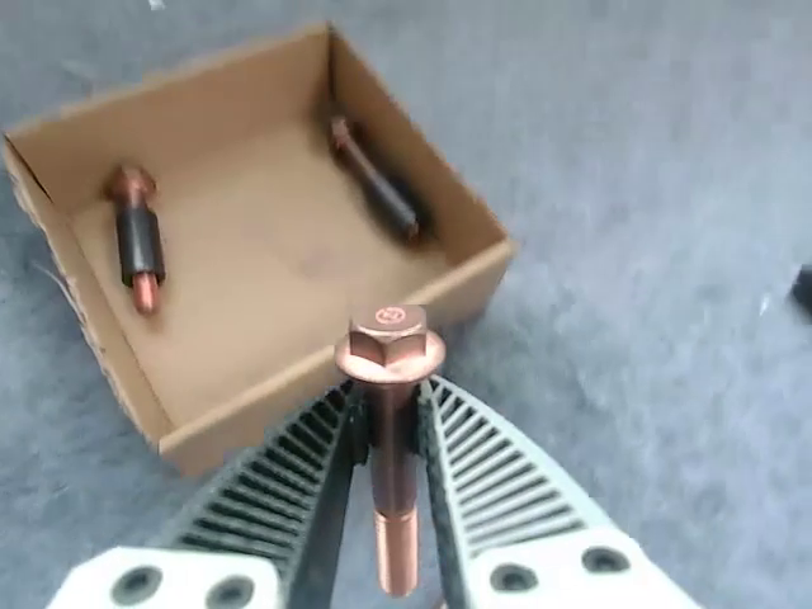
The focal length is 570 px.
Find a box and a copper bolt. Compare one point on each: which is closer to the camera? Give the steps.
Box: pixel (274, 248), depth: about 28.0 cm
Copper bolt: pixel (390, 349), depth: about 10.6 cm
Depths: 10.6 < 28.0
Closer to the camera: copper bolt
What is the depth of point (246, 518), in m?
0.09
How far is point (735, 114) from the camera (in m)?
0.35
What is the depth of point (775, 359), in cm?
28.1
